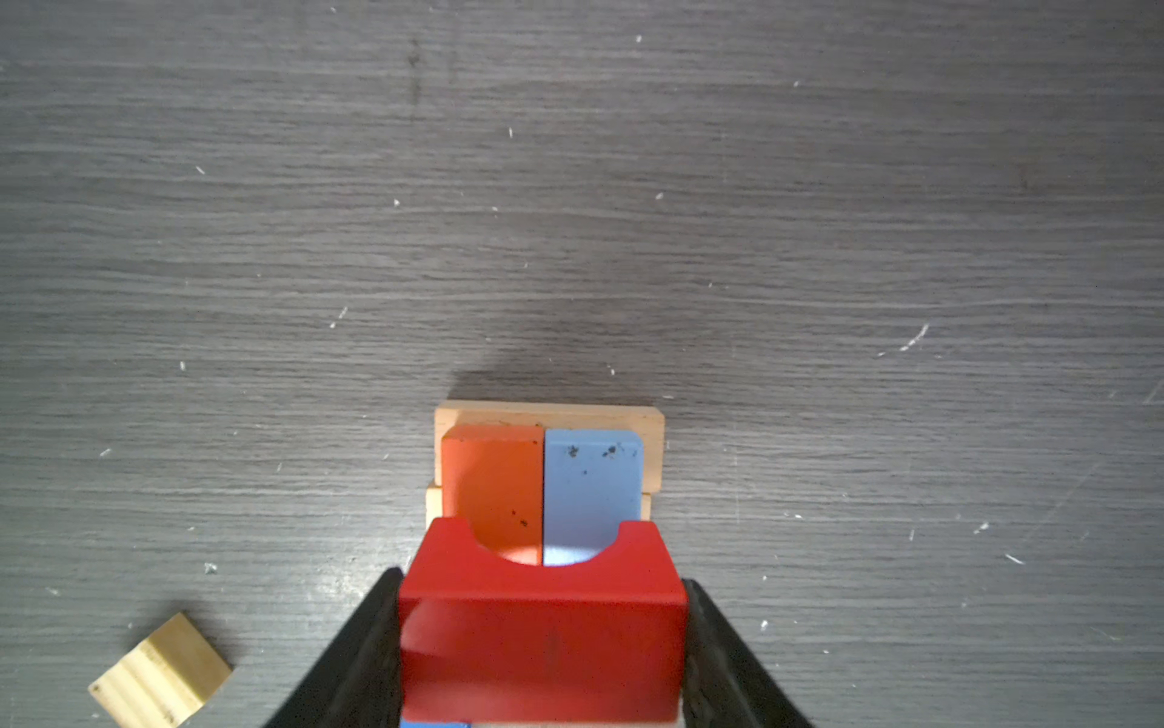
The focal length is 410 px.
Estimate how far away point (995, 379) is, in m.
0.141
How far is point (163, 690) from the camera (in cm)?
14.6
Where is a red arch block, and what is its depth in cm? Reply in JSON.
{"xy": [543, 630], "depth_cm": 8.0}
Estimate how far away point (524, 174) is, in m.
0.135
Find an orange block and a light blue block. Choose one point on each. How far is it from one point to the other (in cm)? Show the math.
Orange block: pixel (490, 485), depth ≈ 11.6 cm
Light blue block: pixel (592, 485), depth ≈ 11.7 cm
Offset across the image ≈ 2.9 cm
Depth offset = 11.7 − 11.6 = 0.1 cm
Distance = √(offset across the image² + depth offset²) = √(2.9² + 0.1²) = 2.9 cm
